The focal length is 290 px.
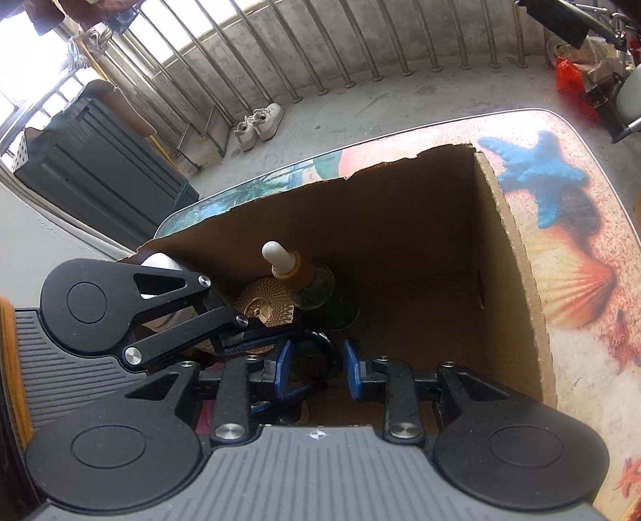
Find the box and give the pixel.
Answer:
(502, 267)

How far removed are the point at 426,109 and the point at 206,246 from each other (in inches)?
47.52

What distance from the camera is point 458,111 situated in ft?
3.26

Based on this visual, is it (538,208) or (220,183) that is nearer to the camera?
(538,208)

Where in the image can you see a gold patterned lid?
[263, 306]

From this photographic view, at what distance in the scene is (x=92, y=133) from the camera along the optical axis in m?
0.74

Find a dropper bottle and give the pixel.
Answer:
(308, 287)

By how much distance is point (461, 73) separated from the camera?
1.10m

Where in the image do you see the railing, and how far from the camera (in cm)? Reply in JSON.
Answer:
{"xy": [320, 52], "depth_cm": 123.7}

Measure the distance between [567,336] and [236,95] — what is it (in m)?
1.77

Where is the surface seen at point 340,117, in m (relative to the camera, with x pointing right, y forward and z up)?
(0.100, 1.238, 0.709)

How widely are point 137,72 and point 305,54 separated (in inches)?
39.78

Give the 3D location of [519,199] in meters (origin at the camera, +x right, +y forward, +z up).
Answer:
(0.178, 0.214, 0.063)

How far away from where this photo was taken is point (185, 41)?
1.11m

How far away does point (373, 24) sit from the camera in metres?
1.06

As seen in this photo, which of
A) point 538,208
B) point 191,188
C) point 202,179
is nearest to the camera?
point 538,208

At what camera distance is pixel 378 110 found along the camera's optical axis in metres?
1.17

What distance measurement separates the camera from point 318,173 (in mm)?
340

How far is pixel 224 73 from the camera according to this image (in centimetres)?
131.2

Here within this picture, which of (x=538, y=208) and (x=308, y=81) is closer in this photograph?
(x=538, y=208)

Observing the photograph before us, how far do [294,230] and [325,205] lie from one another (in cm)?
3.1

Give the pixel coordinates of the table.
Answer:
(580, 280)
